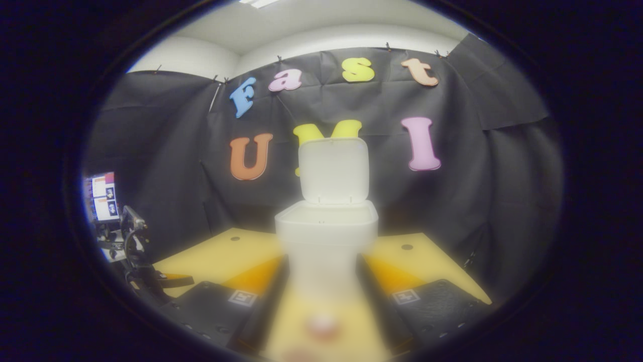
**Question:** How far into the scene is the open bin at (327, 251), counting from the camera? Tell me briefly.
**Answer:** Estimated at 27.2 cm.

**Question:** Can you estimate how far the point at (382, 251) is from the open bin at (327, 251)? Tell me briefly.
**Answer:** approx 45.2 cm

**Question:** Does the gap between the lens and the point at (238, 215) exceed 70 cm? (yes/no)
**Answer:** Yes

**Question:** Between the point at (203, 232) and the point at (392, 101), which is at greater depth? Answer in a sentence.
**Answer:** It would be the point at (203, 232).

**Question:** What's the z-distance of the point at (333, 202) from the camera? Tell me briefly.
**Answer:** About 46.8 cm from the camera.

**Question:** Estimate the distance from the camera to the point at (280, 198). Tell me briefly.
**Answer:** Maybe 85.9 cm.

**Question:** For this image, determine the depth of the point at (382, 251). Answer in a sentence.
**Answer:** It's roughly 60.6 cm from the lens.

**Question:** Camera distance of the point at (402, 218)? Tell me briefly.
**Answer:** About 72.7 cm from the camera.

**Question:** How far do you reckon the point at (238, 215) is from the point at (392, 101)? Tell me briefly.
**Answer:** ~119.4 cm

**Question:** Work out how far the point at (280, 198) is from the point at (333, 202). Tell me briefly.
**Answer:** Somewhere around 47.5 cm.

